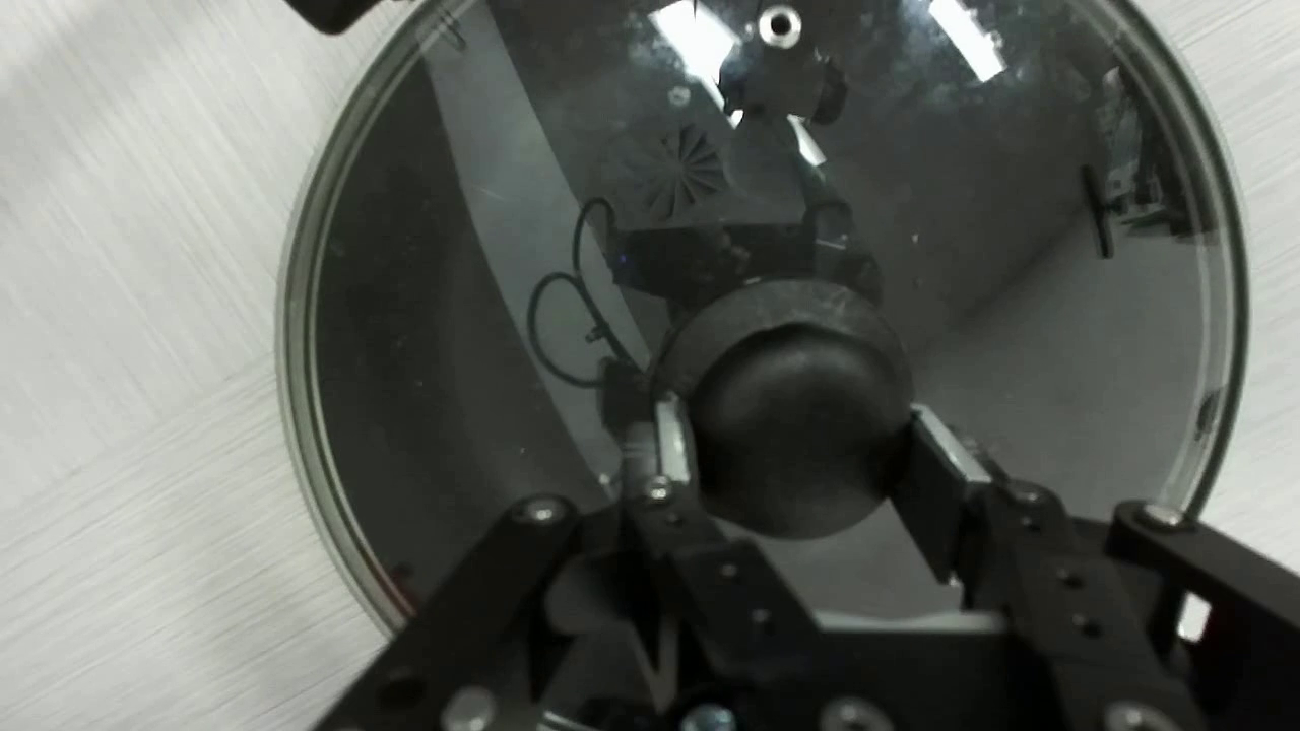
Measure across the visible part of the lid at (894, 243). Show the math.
True size ≈ 24.6 cm
Edge pixels: (281, 333), (1233, 194)
Size in pixels = √((1233 − 281)² + (333 − 194)²) = 962 px
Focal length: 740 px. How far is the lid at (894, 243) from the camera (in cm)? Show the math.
Distance from the camera = focal length × true size / size in pixels = 740 × 24.6 / 962 = 18.9 cm
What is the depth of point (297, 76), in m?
0.28
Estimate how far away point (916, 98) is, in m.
0.19
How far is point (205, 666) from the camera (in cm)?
33.3
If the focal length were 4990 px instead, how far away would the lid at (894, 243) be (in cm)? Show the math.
Distance from the camera = focal length × true size / size in pixels = 4990 × 24.6 / 962 = 127.6 cm
